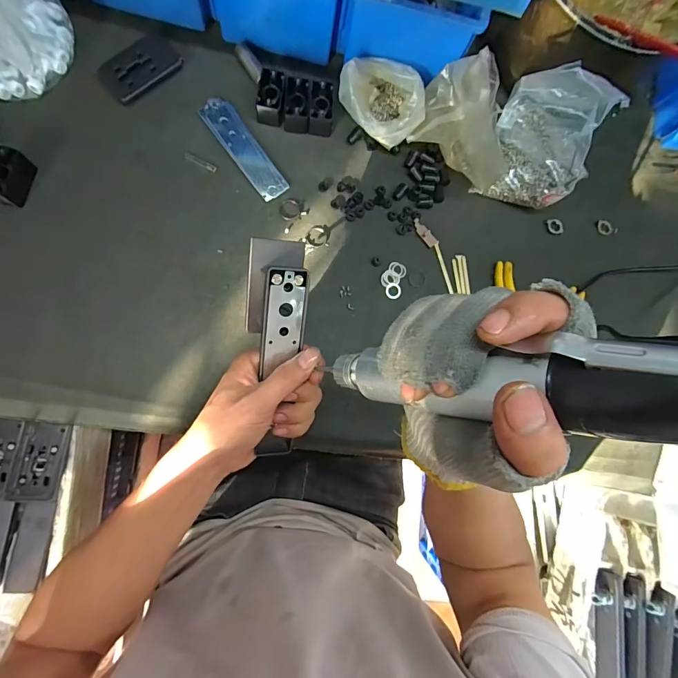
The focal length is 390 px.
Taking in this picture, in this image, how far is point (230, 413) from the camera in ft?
0.988

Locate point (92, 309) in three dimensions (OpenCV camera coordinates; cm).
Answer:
(-27.3, -3.2, 43.0)

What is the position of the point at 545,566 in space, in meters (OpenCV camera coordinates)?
(0.347, 0.383, 0.655)

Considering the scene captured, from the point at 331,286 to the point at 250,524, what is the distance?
319mm

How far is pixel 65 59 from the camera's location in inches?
17.95

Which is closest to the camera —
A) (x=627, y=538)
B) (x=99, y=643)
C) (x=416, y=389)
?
(x=416, y=389)

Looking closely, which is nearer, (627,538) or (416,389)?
(416,389)

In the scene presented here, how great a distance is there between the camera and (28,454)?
0.426m

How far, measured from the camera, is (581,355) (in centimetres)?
14.5

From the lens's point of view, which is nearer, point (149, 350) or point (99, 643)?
point (99, 643)

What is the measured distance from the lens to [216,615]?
358 millimetres

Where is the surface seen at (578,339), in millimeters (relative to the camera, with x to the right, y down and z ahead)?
(93, 0, 150)

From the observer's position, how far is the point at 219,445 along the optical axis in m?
0.302

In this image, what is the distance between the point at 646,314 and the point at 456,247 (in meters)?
0.274

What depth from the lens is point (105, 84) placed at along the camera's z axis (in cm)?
46.0

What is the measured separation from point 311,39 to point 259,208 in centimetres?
21.4

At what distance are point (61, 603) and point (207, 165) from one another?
460 mm

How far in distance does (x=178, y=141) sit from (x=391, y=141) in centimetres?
25.8

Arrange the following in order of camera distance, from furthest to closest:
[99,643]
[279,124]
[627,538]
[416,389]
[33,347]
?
[627,538]
[279,124]
[33,347]
[99,643]
[416,389]

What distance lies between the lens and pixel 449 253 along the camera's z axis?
0.489 metres

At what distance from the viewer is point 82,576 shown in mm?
327

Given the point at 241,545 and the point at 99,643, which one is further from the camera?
the point at 241,545

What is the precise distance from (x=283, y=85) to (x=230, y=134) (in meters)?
0.085
